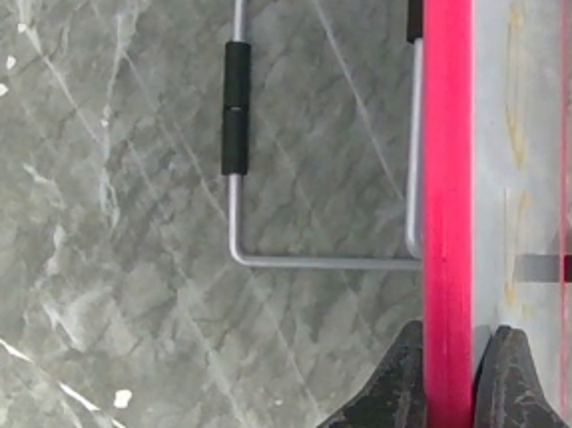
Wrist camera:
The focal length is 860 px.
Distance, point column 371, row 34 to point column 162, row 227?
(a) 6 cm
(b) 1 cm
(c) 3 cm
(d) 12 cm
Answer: (d)
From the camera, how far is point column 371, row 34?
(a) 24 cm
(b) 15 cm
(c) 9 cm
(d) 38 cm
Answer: (d)
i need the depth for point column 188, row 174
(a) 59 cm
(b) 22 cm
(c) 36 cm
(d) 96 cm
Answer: (c)
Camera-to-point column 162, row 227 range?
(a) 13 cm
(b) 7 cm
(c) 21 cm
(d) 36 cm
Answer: (d)
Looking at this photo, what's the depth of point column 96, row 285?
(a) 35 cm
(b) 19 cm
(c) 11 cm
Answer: (a)
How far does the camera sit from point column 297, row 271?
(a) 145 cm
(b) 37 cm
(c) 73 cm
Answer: (b)
